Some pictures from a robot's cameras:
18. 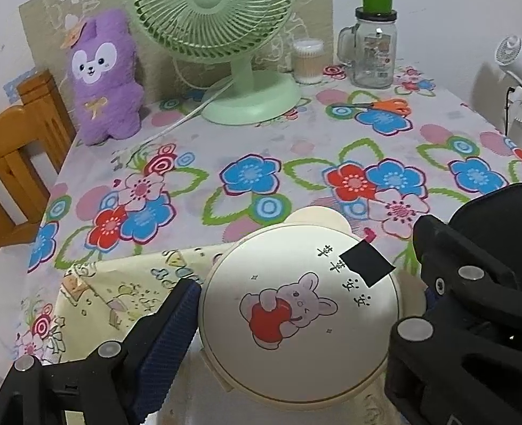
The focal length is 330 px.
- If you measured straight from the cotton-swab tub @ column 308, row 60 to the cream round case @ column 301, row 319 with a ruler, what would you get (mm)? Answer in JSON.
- {"value_mm": 534}
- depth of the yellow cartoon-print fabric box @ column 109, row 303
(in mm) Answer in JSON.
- {"value_mm": 235}
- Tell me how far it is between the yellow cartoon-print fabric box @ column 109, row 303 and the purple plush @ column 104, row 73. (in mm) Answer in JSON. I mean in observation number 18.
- {"value_mm": 391}
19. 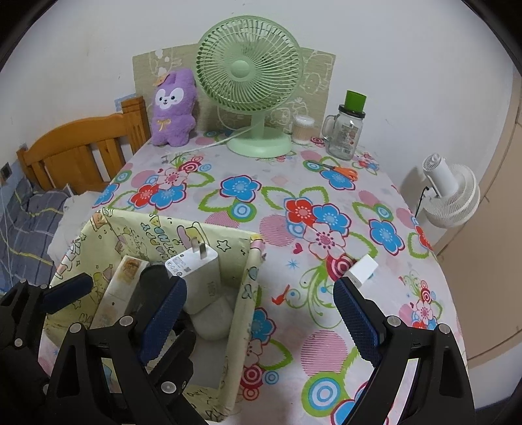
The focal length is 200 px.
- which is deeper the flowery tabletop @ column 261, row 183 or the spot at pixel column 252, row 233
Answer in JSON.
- {"value": "flowery tabletop @ column 261, row 183"}
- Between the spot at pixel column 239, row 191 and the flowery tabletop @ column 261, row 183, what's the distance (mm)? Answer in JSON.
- {"value_mm": 48}
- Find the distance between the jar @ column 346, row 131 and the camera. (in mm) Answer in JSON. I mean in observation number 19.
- {"value_mm": 439}
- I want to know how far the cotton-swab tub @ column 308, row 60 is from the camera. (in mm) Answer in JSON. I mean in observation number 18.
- {"value_mm": 540}
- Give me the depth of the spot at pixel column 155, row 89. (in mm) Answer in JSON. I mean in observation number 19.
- {"value_mm": 451}
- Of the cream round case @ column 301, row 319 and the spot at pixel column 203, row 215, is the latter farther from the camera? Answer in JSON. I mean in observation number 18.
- {"value": true}
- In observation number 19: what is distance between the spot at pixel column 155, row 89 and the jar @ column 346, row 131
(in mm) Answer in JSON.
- {"value_mm": 568}
